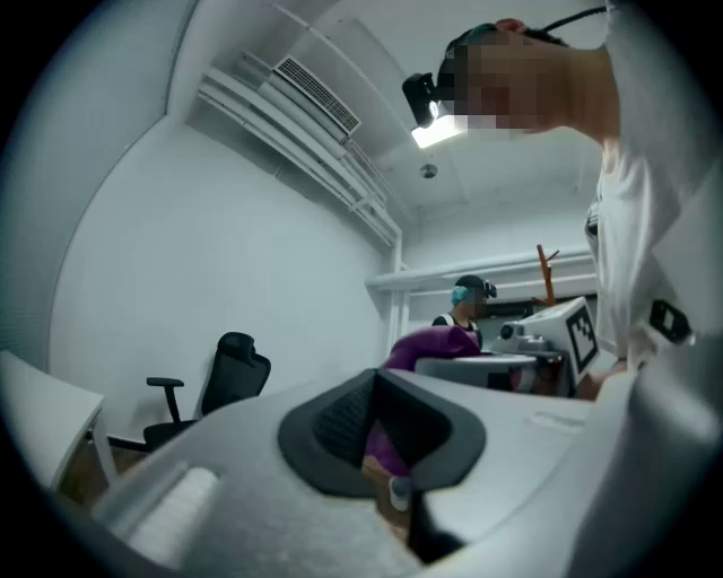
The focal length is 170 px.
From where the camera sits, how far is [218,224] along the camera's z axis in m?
1.16

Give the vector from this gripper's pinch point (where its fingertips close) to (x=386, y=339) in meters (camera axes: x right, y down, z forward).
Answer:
(0.317, 0.691, 2.411)

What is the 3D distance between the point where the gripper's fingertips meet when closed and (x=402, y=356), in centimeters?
3.2

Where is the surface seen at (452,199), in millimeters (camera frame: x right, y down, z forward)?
(1424, -1495, 2434)

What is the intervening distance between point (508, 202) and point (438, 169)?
120.7 cm

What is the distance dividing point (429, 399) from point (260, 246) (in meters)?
1.79

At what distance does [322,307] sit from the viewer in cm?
194.2

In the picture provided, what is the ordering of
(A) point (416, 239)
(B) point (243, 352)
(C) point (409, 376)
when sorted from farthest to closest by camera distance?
(A) point (416, 239) > (B) point (243, 352) > (C) point (409, 376)

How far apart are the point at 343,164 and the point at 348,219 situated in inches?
33.74

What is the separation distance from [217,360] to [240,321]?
0.40 metres

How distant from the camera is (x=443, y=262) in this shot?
2.34 metres

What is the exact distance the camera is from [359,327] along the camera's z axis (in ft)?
7.84

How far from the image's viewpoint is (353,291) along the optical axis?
2.35 m

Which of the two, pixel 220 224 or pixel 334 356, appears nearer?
pixel 220 224

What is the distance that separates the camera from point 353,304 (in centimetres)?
233.0

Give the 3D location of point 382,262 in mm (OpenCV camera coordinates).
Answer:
(298, -489, 2962)

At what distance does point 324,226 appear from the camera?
2.08 meters

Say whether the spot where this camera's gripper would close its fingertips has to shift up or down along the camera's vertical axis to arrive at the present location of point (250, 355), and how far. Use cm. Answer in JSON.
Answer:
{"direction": "down", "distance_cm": 35.4}

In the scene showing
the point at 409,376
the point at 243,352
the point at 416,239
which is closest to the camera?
the point at 409,376

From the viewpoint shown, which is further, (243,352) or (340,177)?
(340,177)

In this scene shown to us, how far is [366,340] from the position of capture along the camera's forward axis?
2.46 m

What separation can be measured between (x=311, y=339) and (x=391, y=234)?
6.429ft

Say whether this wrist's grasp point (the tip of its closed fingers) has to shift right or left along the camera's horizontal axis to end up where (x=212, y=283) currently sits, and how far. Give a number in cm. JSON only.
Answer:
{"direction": "left", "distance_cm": 125.0}

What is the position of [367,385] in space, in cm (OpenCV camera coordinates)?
(0.1, 5.7, 9.5)

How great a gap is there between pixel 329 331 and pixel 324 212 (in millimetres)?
1519

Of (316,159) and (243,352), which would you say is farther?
(316,159)

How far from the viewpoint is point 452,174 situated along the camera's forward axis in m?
2.03
